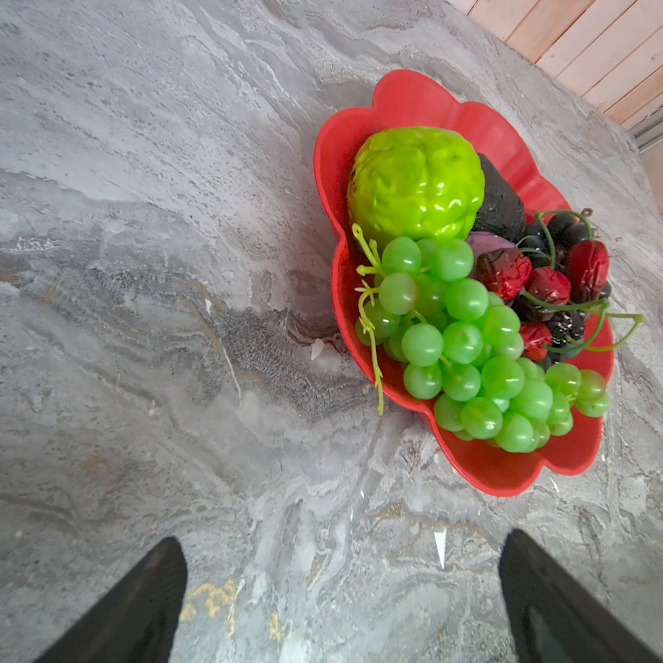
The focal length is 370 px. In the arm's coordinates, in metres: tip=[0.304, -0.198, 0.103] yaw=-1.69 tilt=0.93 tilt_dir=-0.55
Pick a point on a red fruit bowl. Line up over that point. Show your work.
Red fruit bowl: pixel (410, 102)
Where the gripper would land: (240, 527)
Error right in the picture ≈ 0.073 m
Error up in the picture ≈ 0.232 m
Picture right, in the arm's axes = (cos(yaw), sin(yaw)) = (cos(-1.69), sin(-1.69)) = (-0.119, -0.993)
Picture up, in the arm's axes = (-sin(yaw), cos(yaw)) = (0.993, -0.119)
Move = error right * picture right + error up * picture up = 0.073 * (-0.119, -0.993) + 0.232 * (0.993, -0.119) = (0.222, -0.100) m
Target = tip + move = (0.304, -0.198) + (0.222, -0.100) = (0.526, -0.298) m
Length of the move = sqrt(0.222^2 + (-0.100)^2) = 0.243 m
Already lined up (within 0.02 m)? 0.243 >= 0.02, so no
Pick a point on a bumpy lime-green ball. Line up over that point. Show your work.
Bumpy lime-green ball: pixel (417, 183)
Where the gripper would land: (240, 527)
Error right in the picture ≈ 0.054 m
Error up in the picture ≈ 0.147 m
Picture right, in the arm's axes = (cos(yaw), sin(yaw)) = (cos(-1.69), sin(-1.69)) = (-0.119, -0.993)
Picture up, in the arm's axes = (-sin(yaw), cos(yaw)) = (0.993, -0.119)
Move = error right * picture right + error up * picture up = 0.054 * (-0.119, -0.993) + 0.147 * (0.993, -0.119) = (0.140, -0.071) m
Target = tip + move = (0.304, -0.198) + (0.140, -0.071) = (0.444, -0.269) m
Length of the move = sqrt(0.140^2 + (-0.071)^2) = 0.157 m
Already lined up (within 0.02 m)? 0.157 >= 0.02, so no
